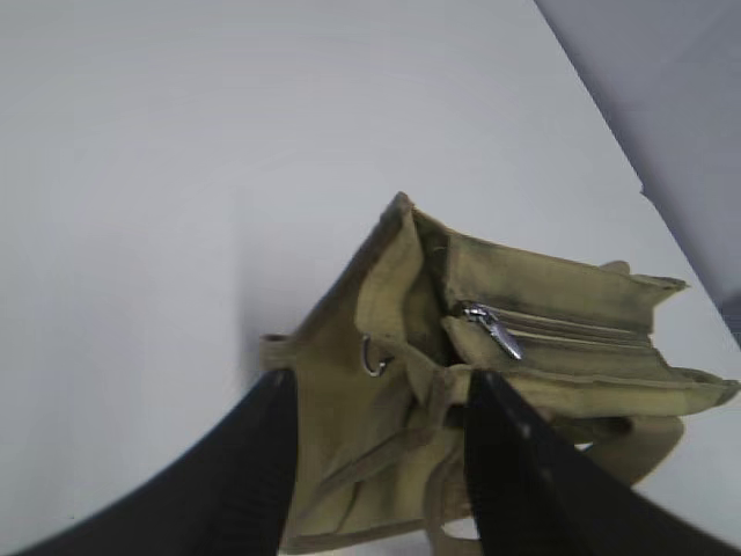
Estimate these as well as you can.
How far forward is the bag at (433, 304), measured from the fingertips along where the gripper points?
A. 26 centimeters
B. 16 centimeters
-> B
Sideways distance, fingertips to the bag?
A. 3 centimeters to the right
B. 3 centimeters to the left
-> A
